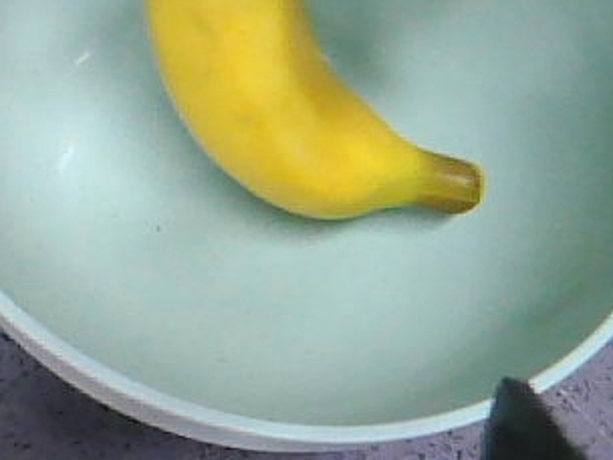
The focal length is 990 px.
**Question:** What's the depth to point 545,93? Measure in inches.
**Answer:** 11.5in.

**Question:** Between point 553,333 and point 273,299, what's closest to the camera?
**Answer:** Point 553,333.

**Question:** What is the distance between the camera and point 390,39? Measure in inches.
**Answer:** 12.8in.

**Question:** Between point 553,333 and point 545,93, how far is it? Measure in inches.
**Answer:** 3.4in.

**Question:** Please determine how far apart point 273,116 and point 557,333 are. Measure in inches.
**Answer:** 3.4in.

**Question:** Check: point 128,174 nearer than 20in to camera? Answer yes or no.
**Answer:** Yes.

**Question:** depth from camera for point 557,333
Measure in inches.
**Answer:** 9.1in.

**Question:** Point 273,116 is how far from the camera? Measure in inches.
**Answer:** 9.8in.

